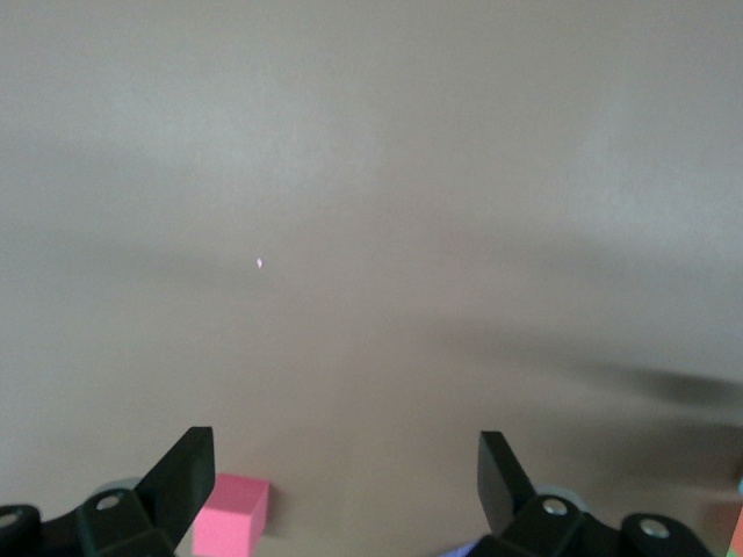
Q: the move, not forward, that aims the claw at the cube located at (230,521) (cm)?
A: left by 14.0cm; down by 21.1cm
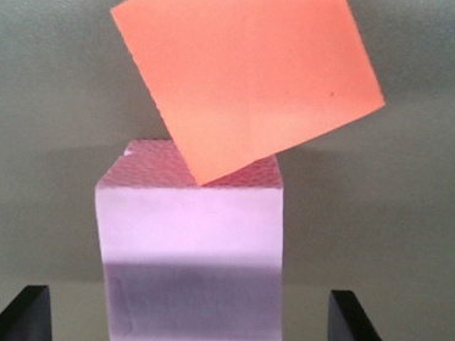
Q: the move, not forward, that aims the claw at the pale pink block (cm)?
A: right by 0.2cm; up by 2.6cm
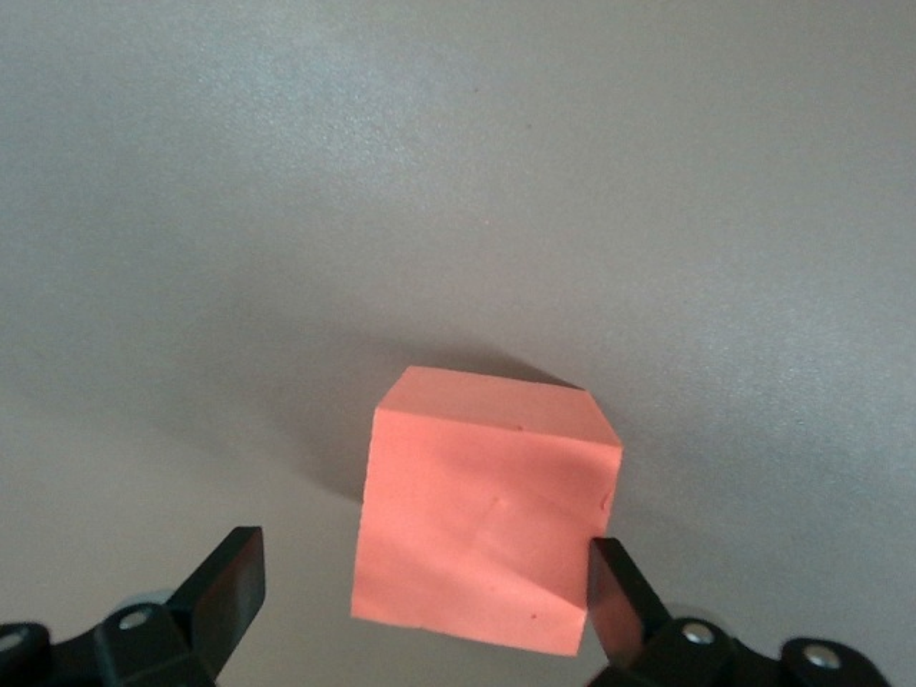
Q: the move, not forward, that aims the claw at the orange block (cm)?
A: right by 1.8cm; up by 3.1cm
